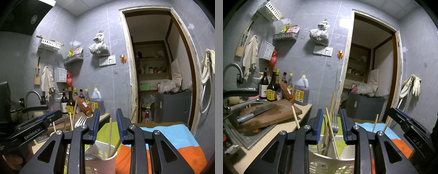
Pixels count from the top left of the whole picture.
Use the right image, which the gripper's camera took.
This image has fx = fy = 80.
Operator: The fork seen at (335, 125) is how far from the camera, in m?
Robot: about 0.182 meters
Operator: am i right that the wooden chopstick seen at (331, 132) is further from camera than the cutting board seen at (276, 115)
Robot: no
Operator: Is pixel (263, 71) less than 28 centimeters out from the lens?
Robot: no
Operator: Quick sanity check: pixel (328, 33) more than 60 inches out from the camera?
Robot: no
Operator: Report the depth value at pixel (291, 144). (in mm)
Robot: about 63 millimeters
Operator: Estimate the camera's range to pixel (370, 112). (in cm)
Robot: about 114.6 centimeters
